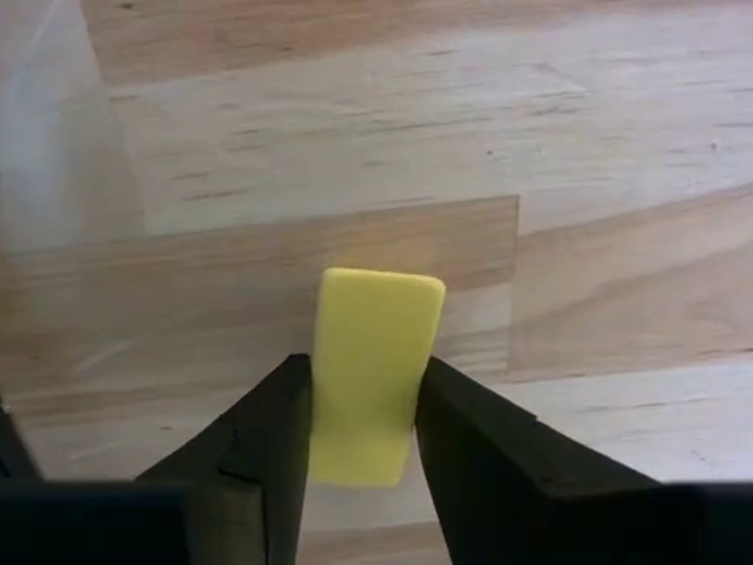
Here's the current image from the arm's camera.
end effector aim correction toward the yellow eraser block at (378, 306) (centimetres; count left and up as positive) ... -0.1, 2.2
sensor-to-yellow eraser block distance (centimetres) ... 9.0
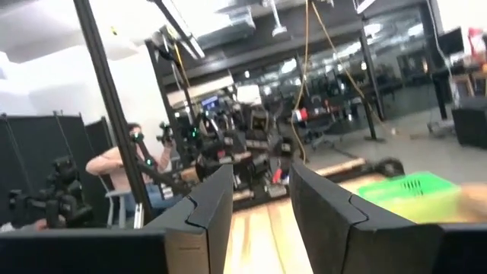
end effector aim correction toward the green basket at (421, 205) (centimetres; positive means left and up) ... -29.7, -20.5
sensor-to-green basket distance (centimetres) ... 42.5
